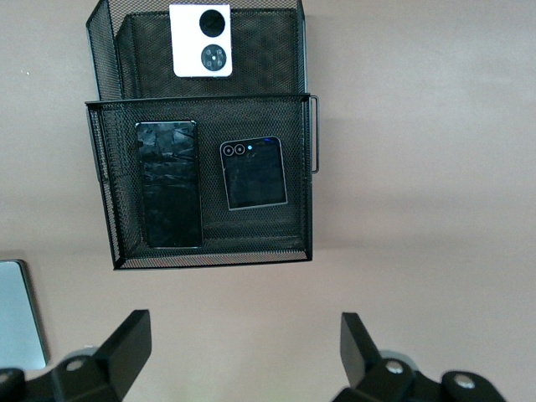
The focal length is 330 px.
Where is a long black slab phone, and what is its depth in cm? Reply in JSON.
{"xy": [171, 184], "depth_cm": 38.7}
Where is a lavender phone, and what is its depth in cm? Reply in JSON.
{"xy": [201, 39], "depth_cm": 39.9}
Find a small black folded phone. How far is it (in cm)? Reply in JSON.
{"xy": [252, 172], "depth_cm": 38.6}
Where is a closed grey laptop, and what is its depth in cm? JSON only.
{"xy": [18, 314], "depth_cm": 56.3}
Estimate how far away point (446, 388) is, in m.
0.095
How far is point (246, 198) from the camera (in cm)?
39.2
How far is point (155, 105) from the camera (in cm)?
37.1
